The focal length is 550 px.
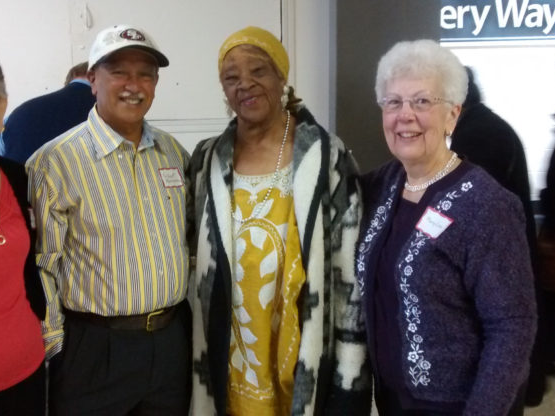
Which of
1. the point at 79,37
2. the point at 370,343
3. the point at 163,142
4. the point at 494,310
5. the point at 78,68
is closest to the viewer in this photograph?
the point at 494,310

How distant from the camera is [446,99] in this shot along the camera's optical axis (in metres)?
1.36

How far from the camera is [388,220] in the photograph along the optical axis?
4.74 ft

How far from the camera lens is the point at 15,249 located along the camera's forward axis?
1.39 metres

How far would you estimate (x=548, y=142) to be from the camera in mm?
3933

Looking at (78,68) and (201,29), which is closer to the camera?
(78,68)

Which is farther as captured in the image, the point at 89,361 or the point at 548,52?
the point at 548,52

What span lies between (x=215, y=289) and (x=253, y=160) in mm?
433

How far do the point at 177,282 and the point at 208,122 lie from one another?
84.3 inches

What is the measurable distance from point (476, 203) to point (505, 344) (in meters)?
0.32

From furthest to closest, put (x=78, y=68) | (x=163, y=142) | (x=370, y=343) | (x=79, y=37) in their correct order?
(x=79, y=37)
(x=78, y=68)
(x=163, y=142)
(x=370, y=343)

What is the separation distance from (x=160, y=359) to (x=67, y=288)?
0.35 m

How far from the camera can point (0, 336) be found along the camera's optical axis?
136 centimetres

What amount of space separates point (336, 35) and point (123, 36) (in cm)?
208

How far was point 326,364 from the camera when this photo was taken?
1658mm

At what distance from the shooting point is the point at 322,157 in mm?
1664

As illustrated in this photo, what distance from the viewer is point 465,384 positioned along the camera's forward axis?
1.33 meters

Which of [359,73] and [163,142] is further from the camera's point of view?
[359,73]

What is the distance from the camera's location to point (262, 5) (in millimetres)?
3557

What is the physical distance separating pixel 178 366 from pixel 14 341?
0.50 meters

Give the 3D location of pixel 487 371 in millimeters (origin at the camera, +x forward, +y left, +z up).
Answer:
(1253, -469, -366)

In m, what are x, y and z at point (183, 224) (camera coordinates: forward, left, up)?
(1.73, 0.30, -0.05)

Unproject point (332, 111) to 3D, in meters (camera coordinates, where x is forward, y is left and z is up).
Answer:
(3.57, -0.35, 0.63)
